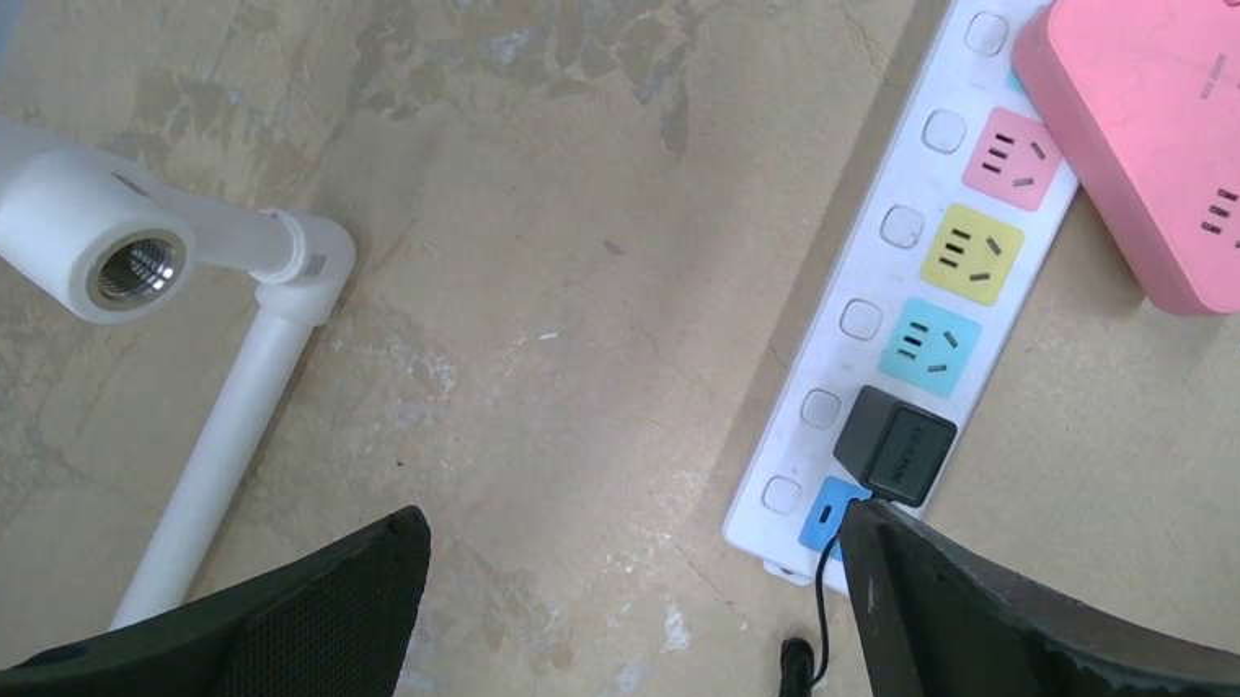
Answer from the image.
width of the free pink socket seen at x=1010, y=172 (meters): 0.03
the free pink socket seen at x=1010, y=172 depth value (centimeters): 29
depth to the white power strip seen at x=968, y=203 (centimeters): 29
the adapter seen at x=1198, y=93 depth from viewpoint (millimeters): 250
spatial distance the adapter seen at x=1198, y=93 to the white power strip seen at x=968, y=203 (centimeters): 8
